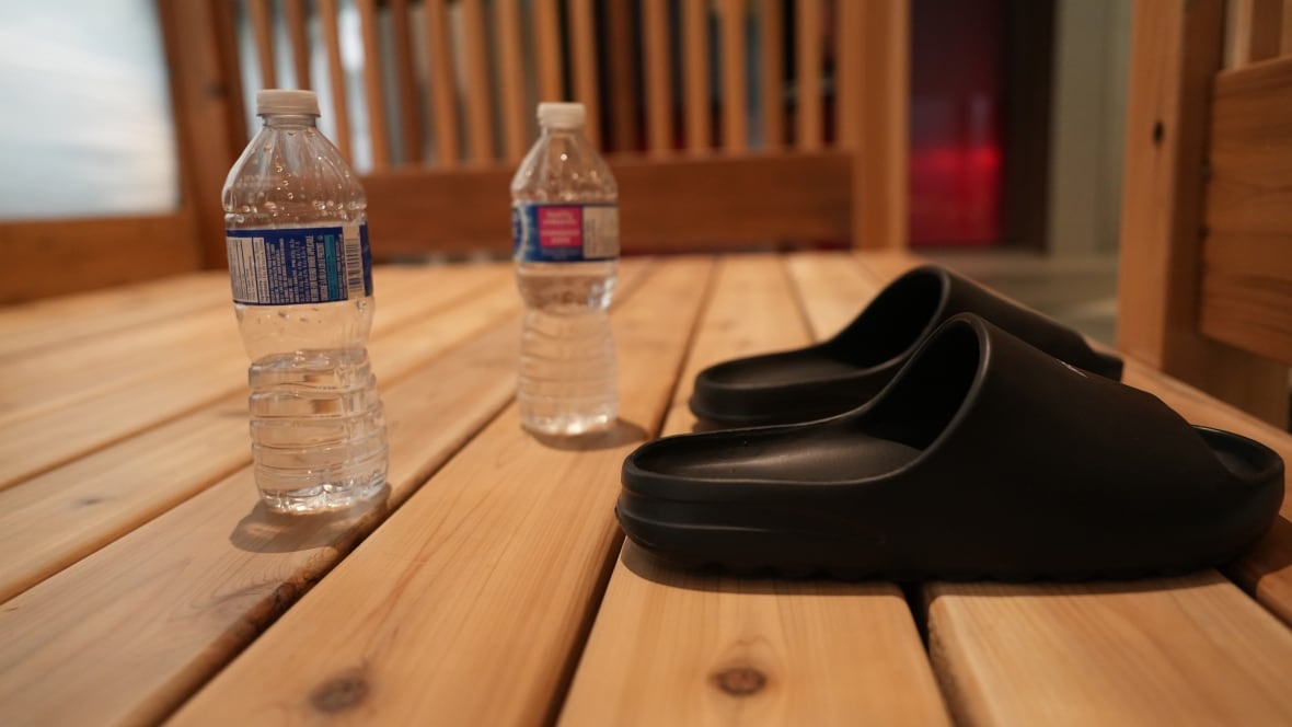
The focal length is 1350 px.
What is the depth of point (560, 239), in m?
0.744
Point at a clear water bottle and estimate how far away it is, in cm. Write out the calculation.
Pixel: (306, 314)
Edges: (281, 93), (324, 508)
Size in pixels = √((324 - 281)² + (508 - 93)²) = 417 px
True size ≈ 20.8 cm
Depth = focal length · true size / size in pixels = 1350 · 20.8 / 417 = 67.3 cm
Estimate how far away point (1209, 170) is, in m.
0.863
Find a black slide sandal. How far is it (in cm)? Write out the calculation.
Pixel: (962, 481)
Edges: (622, 496), (1278, 465)
Size in pixels = √((1278 - 622)² + (496 - 465)²) = 657 px
True size ≈ 26.2 cm
Depth = focal length · true size / size in pixels = 1350 · 26.2 / 657 = 53.8 cm
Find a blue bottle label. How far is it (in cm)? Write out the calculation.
Pixel: (299, 265)
Edges: (229, 266), (371, 263)
Size in pixels = √((371 - 229)² + (266 - 263)²) = 142 px
True size ≈ 6.4 cm
Depth = focal length · true size / size in pixels = 1350 · 6.4 / 142 = 60.8 cm
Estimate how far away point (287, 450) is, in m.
0.668
